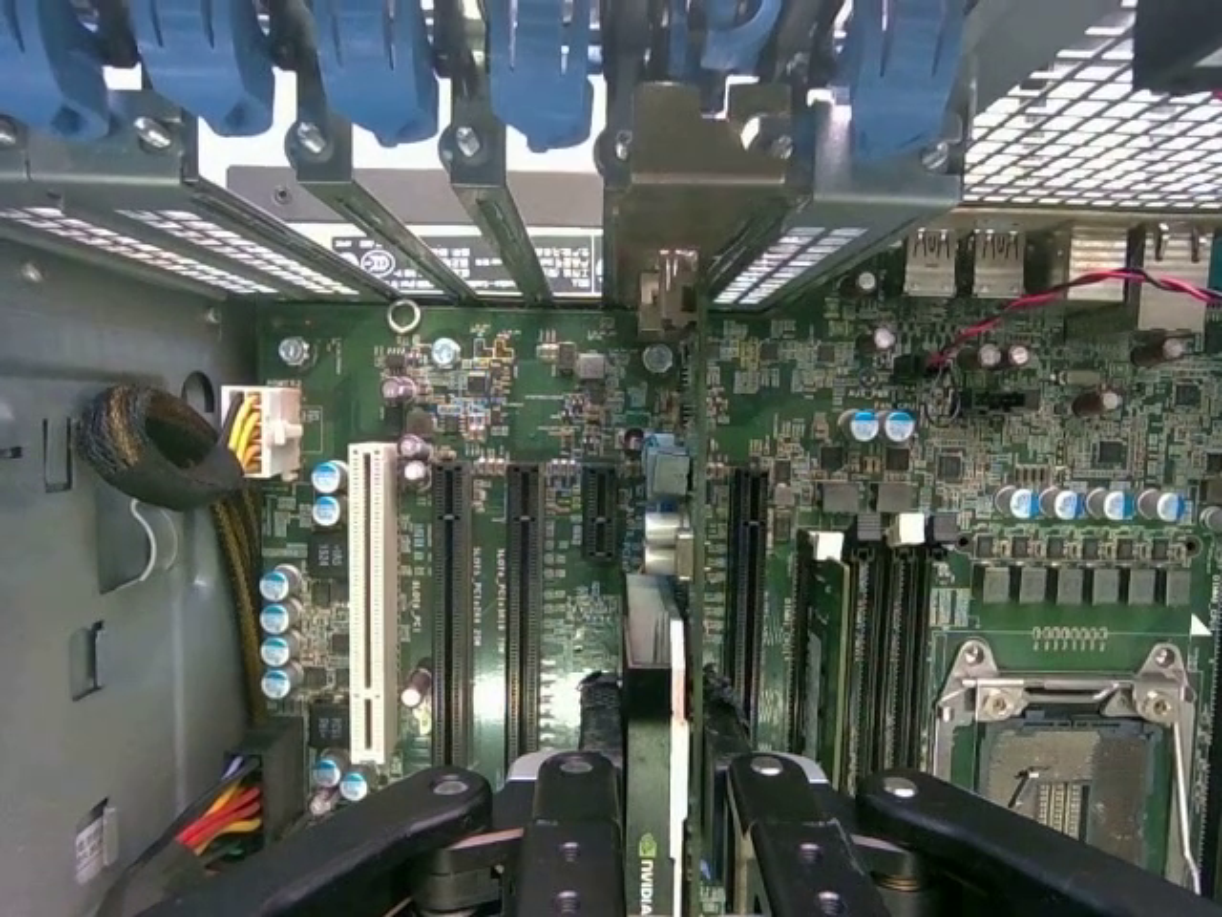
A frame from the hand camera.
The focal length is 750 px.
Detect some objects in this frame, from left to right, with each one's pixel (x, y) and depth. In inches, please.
1. blue plastic clip: [52, 81]; 3.4 in
2. black cable bundle: [147, 444]; 5.8 in
3. blue plastic clip: [210, 60]; 3.3 in
4. white power connector: [277, 425]; 7.5 in
5. blue capacitor: [277, 618]; 8.0 in
6. blue capacitor: [283, 581]; 8.0 in
7. white PCI slot: [373, 467]; 7.8 in
8. blue plastic clip: [377, 71]; 3.3 in
9. black expansion slot: [451, 486]; 8.1 in
10. black expansion slot: [524, 482]; 8.2 in
11. blue plastic clip: [541, 88]; 3.4 in
12. black expansion slot: [598, 482]; 8.2 in
13. blue plastic clip: [730, 46]; 3.5 in
14. black expansion slot: [747, 554]; 8.2 in
15. blue capacitor: [856, 425]; 8.0 in
16. blue plastic clip: [900, 60]; 3.3 in
17. green motherboard: [1005, 585]; 8.3 in

